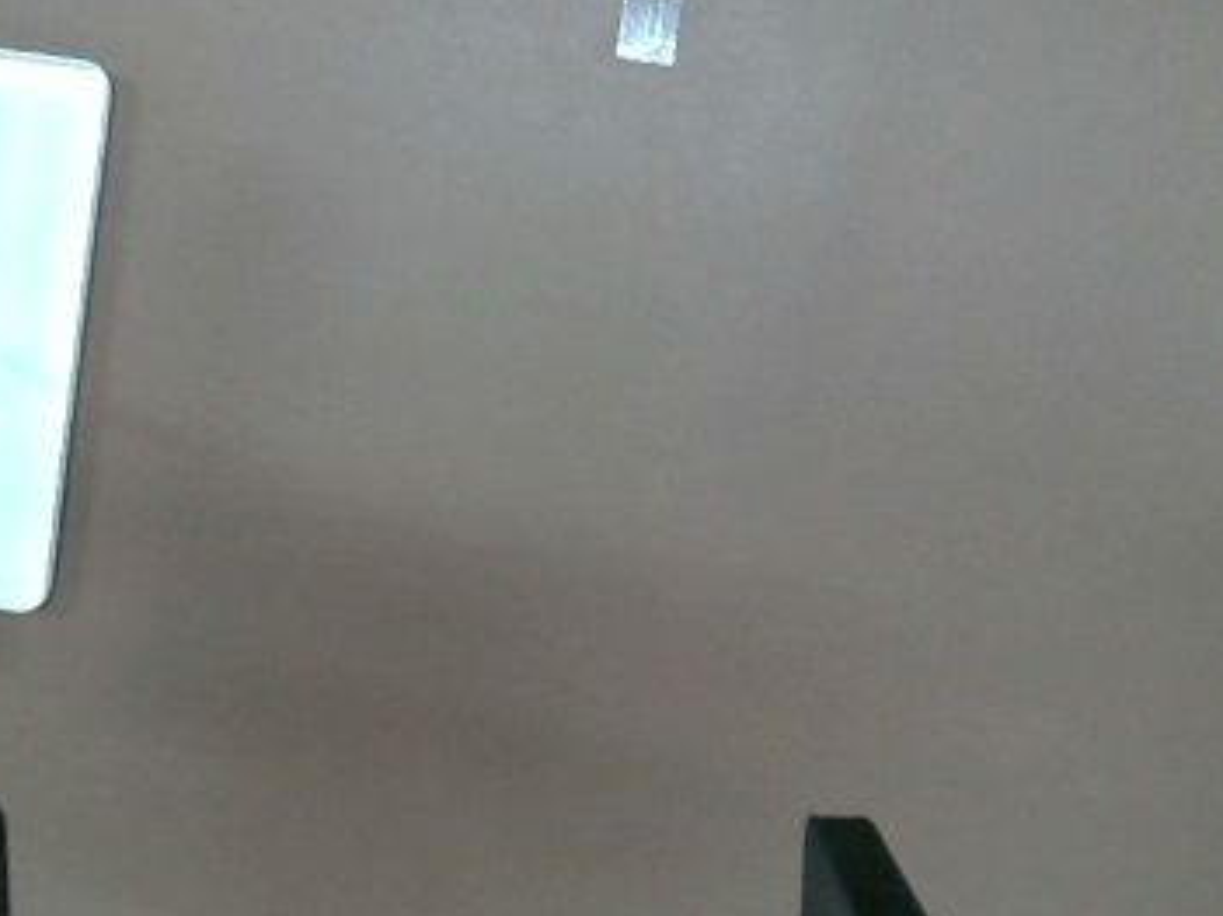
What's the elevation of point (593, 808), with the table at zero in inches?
0.0

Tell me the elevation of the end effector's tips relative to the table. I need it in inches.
16.1

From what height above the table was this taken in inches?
22.4

